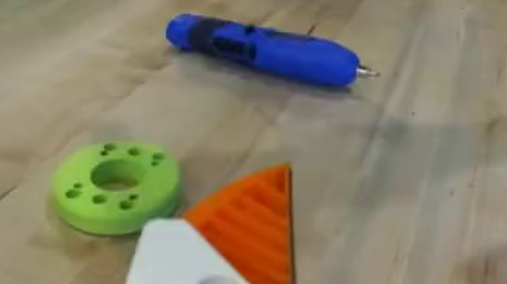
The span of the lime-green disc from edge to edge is 86mm.
